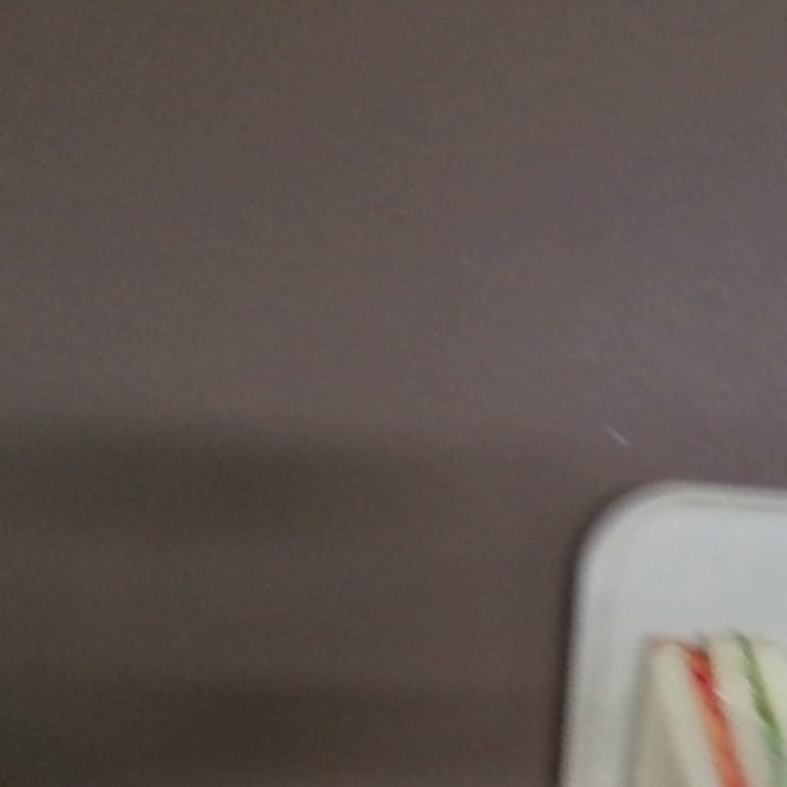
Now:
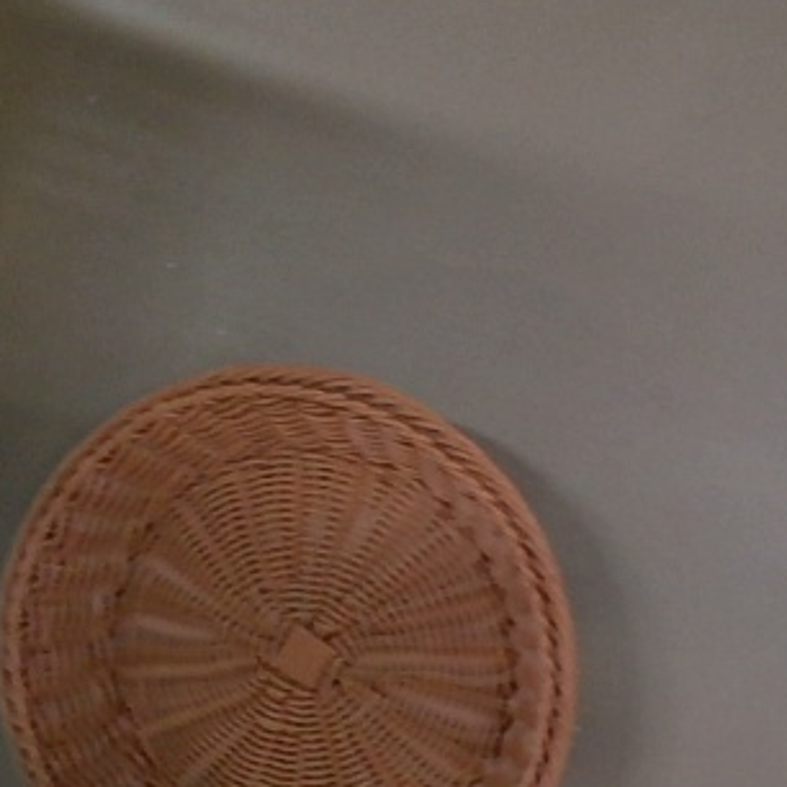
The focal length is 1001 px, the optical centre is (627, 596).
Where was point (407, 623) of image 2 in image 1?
out of view
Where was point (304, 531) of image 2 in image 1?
out of view
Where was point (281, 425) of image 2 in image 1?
out of view
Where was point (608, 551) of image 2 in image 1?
out of view
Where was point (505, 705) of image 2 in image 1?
out of view
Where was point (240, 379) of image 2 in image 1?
out of view
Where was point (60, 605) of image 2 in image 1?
out of view
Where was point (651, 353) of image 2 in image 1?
out of view
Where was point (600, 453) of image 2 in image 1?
out of view
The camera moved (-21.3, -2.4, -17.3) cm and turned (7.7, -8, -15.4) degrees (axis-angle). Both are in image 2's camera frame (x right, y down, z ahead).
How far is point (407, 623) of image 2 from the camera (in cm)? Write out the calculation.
Match in image 1: out of view, so can't triangulate
Depth by eye ≈ 52.1 cm
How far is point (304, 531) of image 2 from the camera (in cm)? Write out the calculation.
Match in image 1: out of view, so can't triangulate
Depth by eye ≈ 52.3 cm
